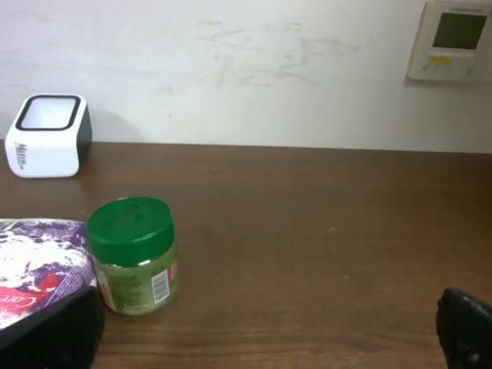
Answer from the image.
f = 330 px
If the green-capped jar rolls and bumps the purple-and-white packet at 15,260, does the purple-and-white packet at 15,260 get pushed right or left as the camera sees it? left
After a vertical cut through the gripper's center, which piece, right or left, should I keep to get rid of the green-capped jar? right
